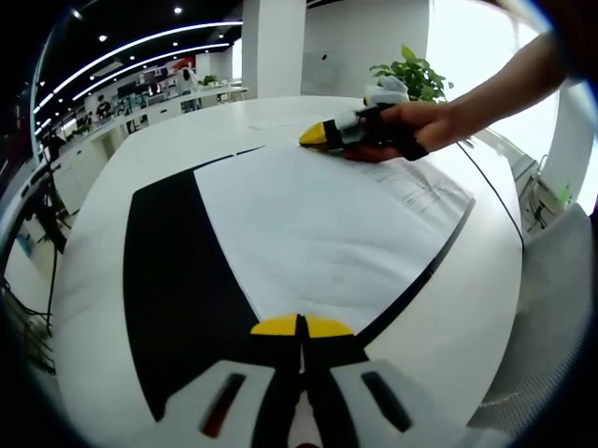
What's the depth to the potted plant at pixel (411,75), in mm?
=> 578
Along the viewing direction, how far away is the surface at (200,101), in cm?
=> 339.6
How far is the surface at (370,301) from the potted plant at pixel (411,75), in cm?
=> 95.5
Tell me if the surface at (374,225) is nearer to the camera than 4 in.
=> No.
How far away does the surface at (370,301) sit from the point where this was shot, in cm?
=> 12.8
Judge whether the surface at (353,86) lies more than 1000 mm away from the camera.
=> Yes.
